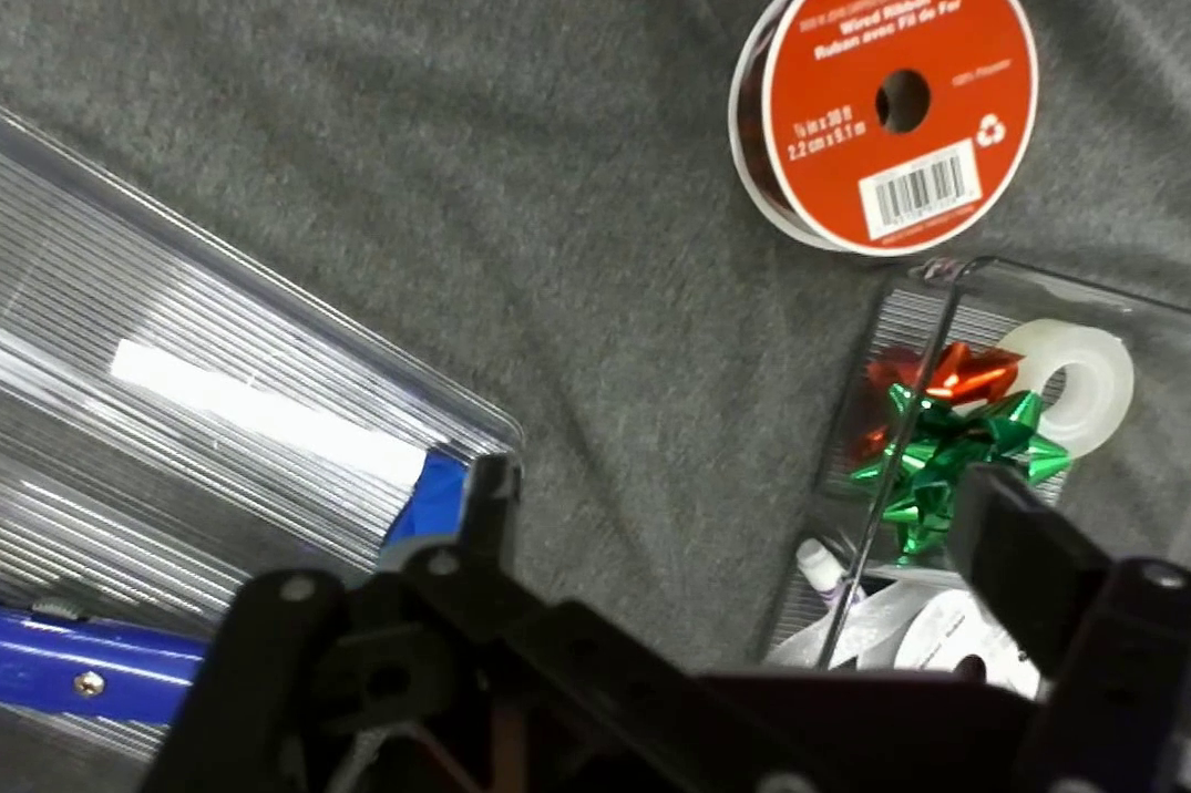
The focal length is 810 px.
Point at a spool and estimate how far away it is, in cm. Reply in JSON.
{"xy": [881, 112], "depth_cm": 26.6}
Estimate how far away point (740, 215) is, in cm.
28.6
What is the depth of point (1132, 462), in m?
0.34
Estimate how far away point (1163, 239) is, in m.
0.31
